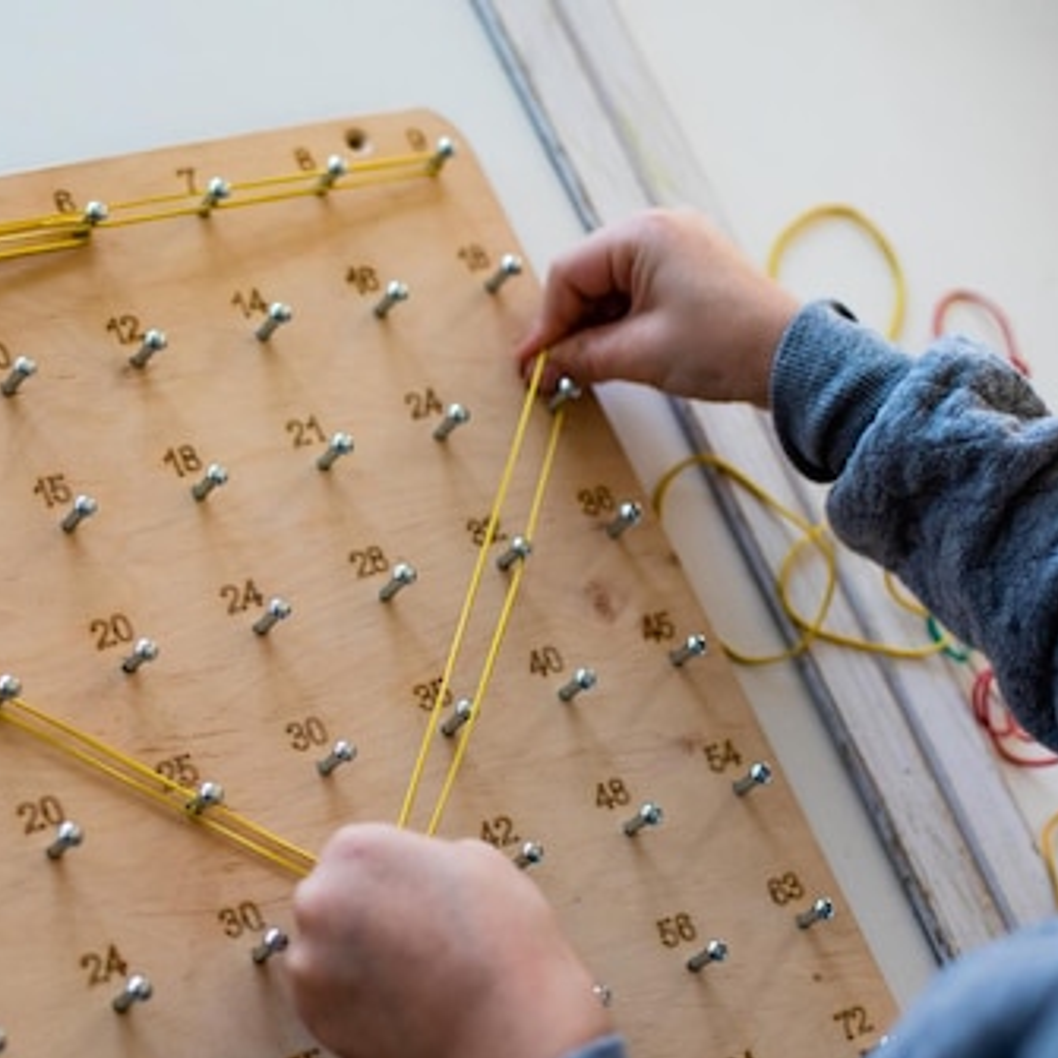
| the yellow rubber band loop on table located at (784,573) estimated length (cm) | 7.1 |
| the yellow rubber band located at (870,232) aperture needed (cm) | 3.4 |
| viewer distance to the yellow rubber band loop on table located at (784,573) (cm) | 84.0 |
